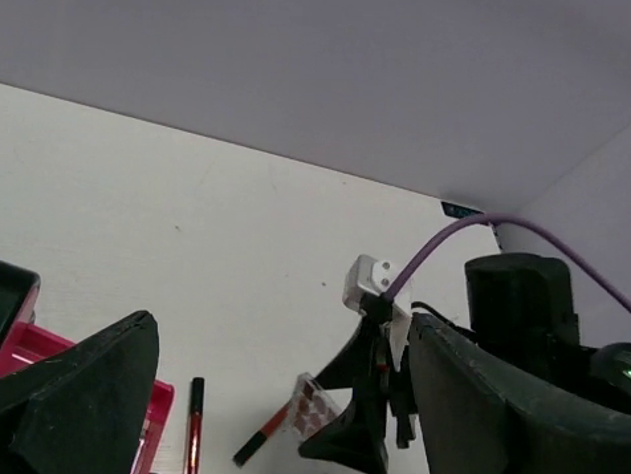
(1) At what distance from the camera does the point at 442,154 appear? A rough figure will do. Say it as you would aloud.
Solution: thirty-four inches
(2) How far from the point at 442,154 is the point at 504,61? A rough figure will do. Say it as you would aloud.
Solution: seven inches
(3) Is the separation between the point at 504,61 and the camera under 20 inches?
Solution: no
